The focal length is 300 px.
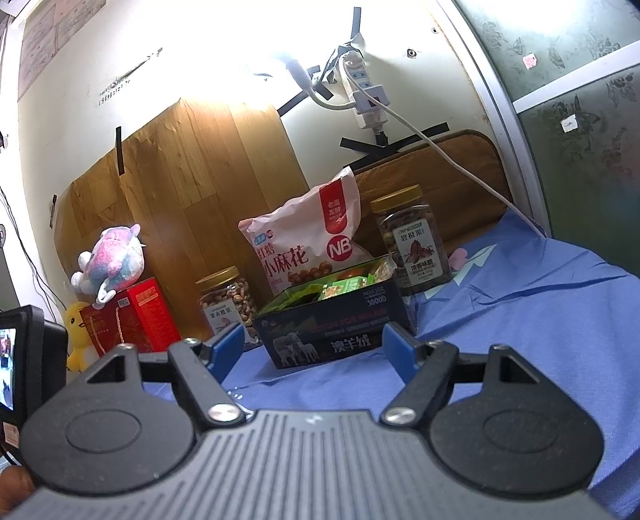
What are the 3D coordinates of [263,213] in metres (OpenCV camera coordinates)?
(-0.098, -0.086, 0.583)

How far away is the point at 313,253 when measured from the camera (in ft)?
1.64

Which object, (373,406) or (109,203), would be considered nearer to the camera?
(373,406)

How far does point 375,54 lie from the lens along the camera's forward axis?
0.50 metres

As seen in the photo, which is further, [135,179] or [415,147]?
[135,179]

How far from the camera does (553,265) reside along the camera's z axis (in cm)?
29.7

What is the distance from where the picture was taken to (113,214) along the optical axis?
0.62 meters

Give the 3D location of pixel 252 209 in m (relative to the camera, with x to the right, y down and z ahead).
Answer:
(-0.120, -0.094, 0.583)

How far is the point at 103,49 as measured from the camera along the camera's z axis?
550 millimetres

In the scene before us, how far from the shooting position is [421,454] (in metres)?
0.04

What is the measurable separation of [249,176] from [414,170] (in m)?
0.32

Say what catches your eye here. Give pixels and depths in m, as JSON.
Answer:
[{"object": "wall", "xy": [248, 52], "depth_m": 0.521}]

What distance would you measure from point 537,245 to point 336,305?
33.2cm

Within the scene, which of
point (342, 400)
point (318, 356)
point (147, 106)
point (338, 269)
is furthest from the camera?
point (147, 106)

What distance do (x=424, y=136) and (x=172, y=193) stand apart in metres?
0.51

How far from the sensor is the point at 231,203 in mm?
584

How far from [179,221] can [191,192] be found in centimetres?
7.0

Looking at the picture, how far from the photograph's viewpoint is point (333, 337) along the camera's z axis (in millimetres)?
361
